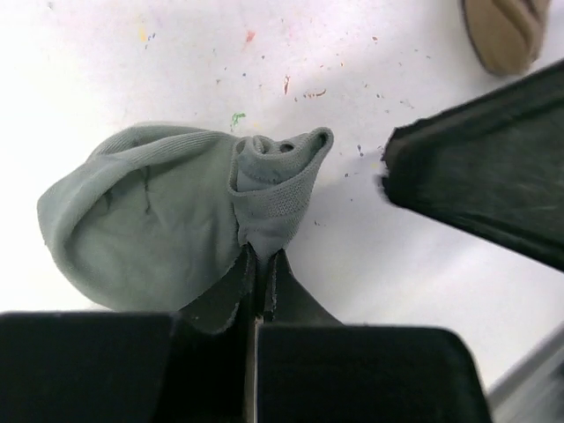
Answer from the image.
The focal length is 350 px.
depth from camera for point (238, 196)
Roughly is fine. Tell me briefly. The depth is 14cm.
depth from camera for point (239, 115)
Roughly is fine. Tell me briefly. The depth is 16cm.
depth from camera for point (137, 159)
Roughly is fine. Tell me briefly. The depth is 13cm.
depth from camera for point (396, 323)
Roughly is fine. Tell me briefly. The depth is 19cm.
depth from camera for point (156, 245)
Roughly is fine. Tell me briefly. The depth is 14cm.
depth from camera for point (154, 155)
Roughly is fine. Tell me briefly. The depth is 13cm.
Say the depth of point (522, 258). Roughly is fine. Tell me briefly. Depth: 24cm.
